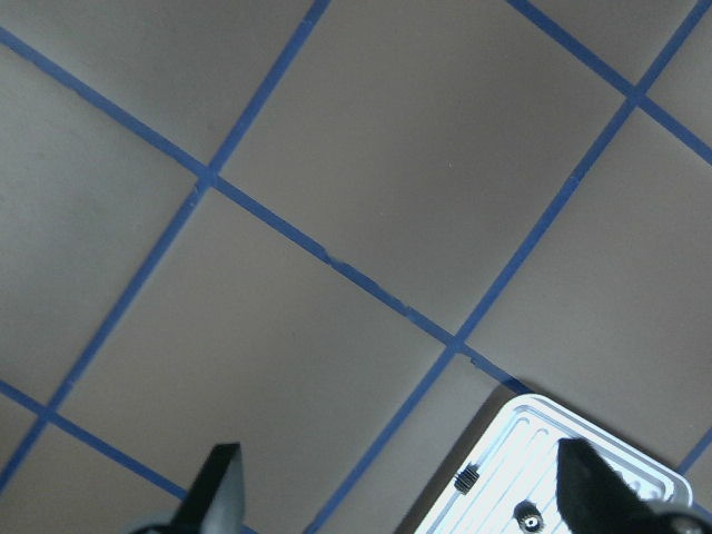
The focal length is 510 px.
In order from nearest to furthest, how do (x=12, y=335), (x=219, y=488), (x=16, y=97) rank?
(x=219, y=488), (x=16, y=97), (x=12, y=335)

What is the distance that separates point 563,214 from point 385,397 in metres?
0.208

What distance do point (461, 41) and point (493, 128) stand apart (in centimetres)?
6.9

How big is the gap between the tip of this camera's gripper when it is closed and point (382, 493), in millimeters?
316

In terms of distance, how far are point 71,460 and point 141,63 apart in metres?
0.328

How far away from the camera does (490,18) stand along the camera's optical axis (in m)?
0.386

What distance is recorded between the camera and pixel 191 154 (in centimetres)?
39.5

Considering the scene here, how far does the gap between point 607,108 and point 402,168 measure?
167 millimetres

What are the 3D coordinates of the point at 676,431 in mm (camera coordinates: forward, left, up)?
(443, -272, -145)

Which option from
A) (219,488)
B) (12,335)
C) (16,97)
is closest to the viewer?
(219,488)

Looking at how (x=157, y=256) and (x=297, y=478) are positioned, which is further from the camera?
(x=297, y=478)

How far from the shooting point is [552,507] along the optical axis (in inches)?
17.67

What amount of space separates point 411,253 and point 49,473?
0.357m

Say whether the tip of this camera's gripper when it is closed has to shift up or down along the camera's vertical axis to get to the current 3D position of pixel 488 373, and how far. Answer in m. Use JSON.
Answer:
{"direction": "down", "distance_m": 0.032}

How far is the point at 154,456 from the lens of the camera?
433 millimetres

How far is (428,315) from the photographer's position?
42.0cm

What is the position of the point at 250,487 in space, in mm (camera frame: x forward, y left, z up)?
(440, 96, -192)

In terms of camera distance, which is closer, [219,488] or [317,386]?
[219,488]

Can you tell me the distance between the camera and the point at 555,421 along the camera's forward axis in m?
0.435

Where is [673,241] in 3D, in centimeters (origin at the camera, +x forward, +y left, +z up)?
(41.7, -25.3, 1.8)

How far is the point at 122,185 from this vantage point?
397 mm

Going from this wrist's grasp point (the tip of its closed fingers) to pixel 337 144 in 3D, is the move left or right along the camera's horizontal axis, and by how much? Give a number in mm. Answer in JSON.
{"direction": "left", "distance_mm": 30}

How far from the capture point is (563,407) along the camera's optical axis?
429mm

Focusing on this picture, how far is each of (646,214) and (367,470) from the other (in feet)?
1.027

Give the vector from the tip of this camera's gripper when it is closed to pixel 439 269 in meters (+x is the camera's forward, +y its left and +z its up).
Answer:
(0.255, -0.052, 0.055)

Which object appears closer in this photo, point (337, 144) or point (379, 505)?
point (337, 144)

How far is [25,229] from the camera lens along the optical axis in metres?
0.400
